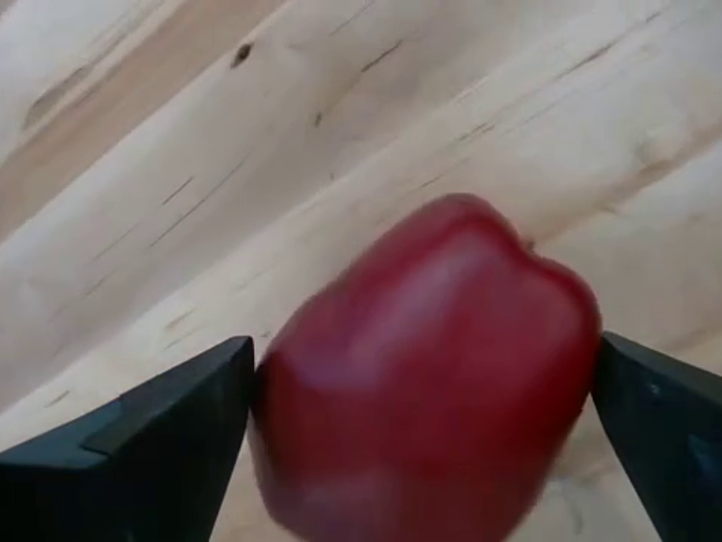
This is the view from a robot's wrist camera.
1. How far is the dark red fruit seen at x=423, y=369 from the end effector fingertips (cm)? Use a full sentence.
The straight-line distance between the gripper tips and the dark red fruit seen at x=423, y=369 is 1.7 cm.
